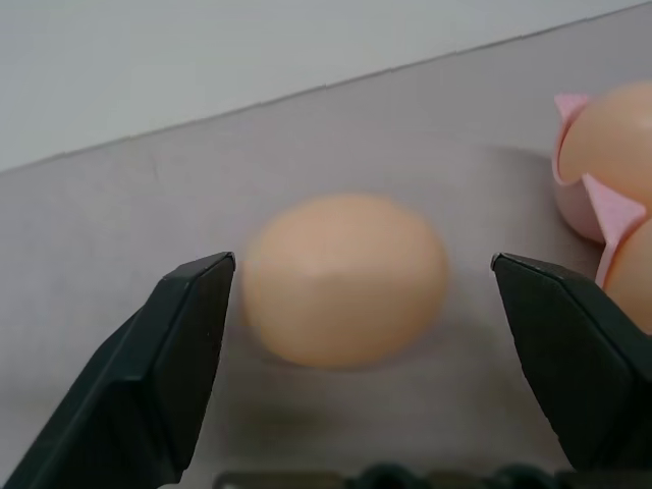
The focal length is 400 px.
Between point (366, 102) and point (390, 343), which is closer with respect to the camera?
point (390, 343)

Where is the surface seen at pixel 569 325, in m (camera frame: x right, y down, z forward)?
(0.043, 0.014, 0.071)

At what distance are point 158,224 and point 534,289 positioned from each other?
0.097 meters

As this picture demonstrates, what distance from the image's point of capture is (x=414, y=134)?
14.2 cm

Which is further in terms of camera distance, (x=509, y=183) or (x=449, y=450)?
(x=509, y=183)

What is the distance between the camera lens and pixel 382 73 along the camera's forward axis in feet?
0.523

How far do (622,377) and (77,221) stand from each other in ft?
0.420

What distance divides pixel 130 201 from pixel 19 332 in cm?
4.4

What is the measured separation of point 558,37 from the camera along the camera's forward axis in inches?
7.24

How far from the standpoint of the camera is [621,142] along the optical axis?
9.6 cm

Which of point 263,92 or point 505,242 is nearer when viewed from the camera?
point 505,242

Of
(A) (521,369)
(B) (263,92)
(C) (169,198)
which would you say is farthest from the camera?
(B) (263,92)

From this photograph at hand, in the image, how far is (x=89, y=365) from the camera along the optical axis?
6.1cm

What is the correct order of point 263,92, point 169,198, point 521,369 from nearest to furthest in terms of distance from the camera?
point 521,369
point 169,198
point 263,92

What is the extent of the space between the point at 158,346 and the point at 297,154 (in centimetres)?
8.5

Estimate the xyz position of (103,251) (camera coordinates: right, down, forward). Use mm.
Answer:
(-60, 1, 107)

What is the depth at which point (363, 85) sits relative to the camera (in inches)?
6.07

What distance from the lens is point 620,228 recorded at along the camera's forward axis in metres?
0.091

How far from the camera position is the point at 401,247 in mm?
81

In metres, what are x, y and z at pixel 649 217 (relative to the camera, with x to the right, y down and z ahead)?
(0.075, -0.007, 0.092)

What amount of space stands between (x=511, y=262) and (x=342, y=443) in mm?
56

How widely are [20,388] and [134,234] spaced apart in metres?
0.044

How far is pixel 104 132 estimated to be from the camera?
12.7 cm
